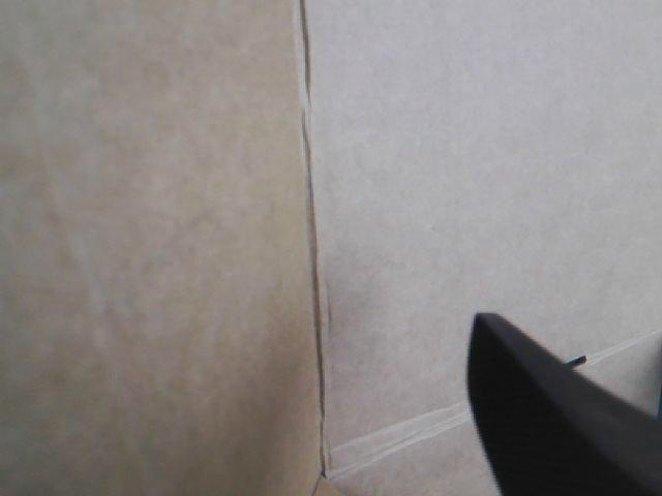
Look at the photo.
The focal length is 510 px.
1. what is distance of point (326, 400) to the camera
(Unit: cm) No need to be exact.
16 centimeters, roughly.
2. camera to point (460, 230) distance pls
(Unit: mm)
163 millimeters or so.
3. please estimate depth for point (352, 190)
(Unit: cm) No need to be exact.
The camera is 14 centimeters from point (352, 190).
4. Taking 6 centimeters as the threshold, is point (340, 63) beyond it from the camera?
yes
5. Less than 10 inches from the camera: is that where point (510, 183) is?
yes
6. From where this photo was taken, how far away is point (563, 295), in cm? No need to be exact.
It's about 19 centimeters away.
